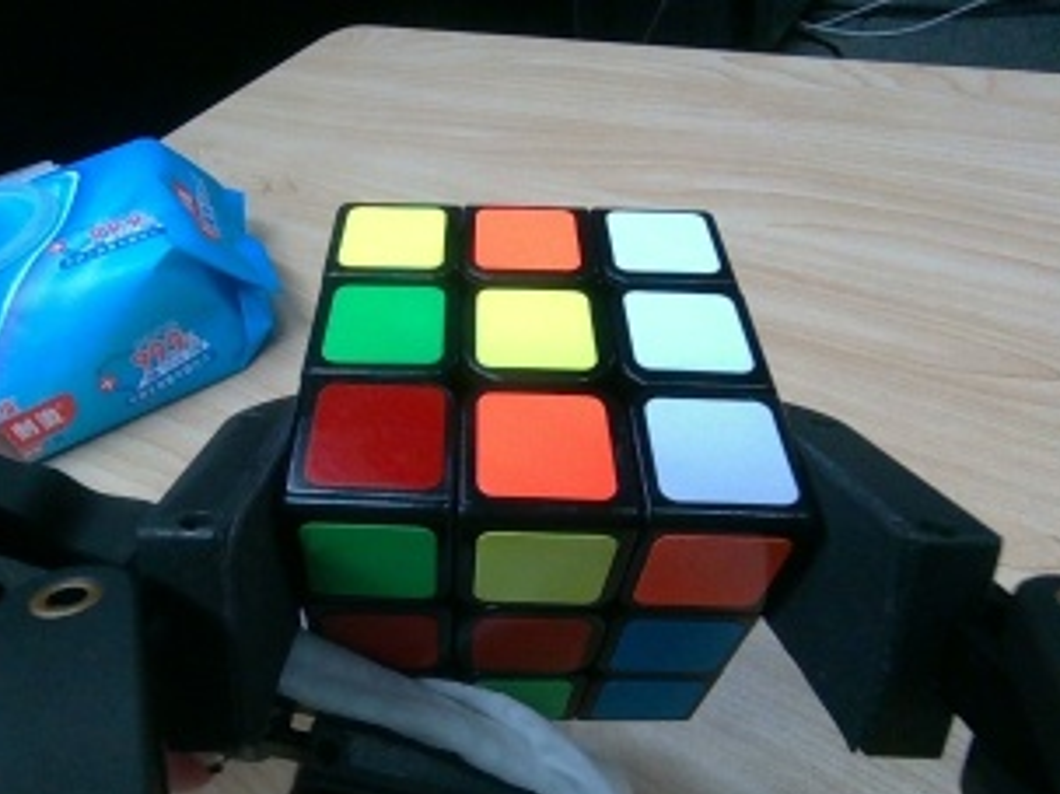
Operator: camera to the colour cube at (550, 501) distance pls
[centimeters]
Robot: 6.9 cm
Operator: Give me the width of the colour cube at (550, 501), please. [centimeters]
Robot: 4.8 cm
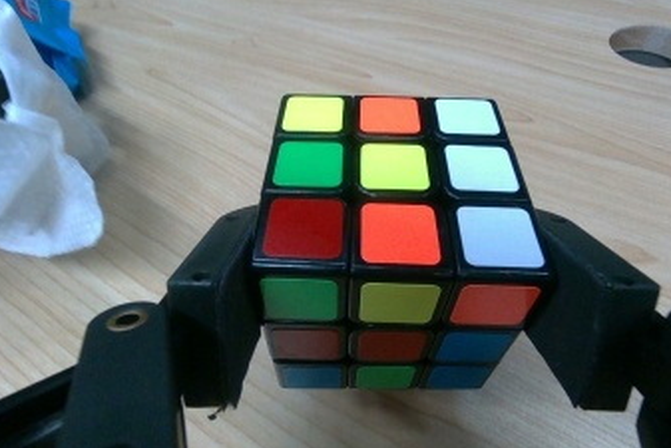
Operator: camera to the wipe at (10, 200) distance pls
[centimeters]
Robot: 15.4 cm
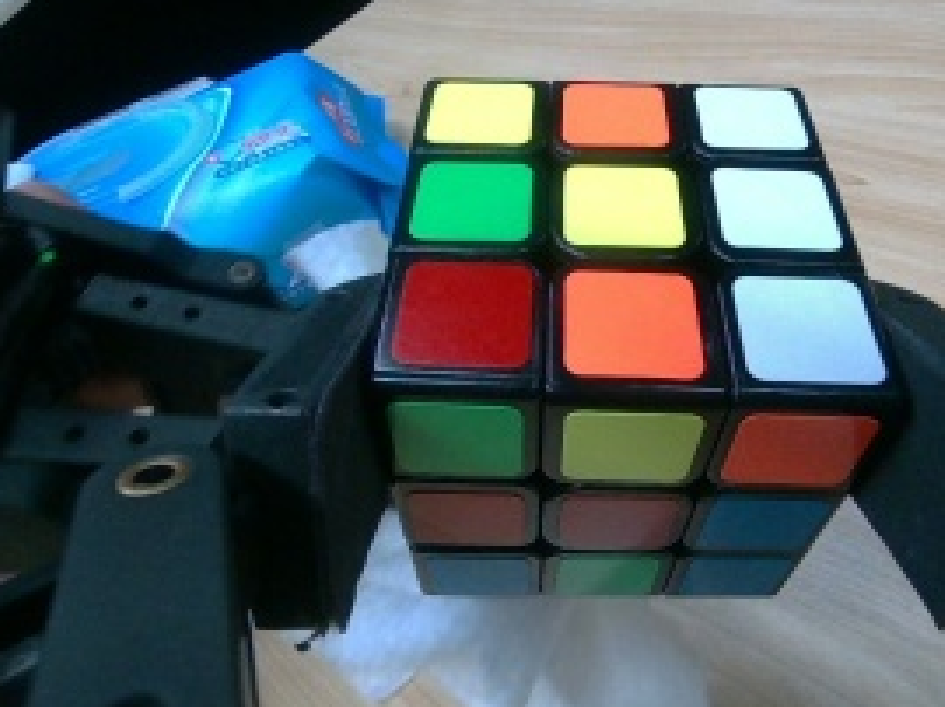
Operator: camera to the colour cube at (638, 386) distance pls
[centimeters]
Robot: 7.6 cm
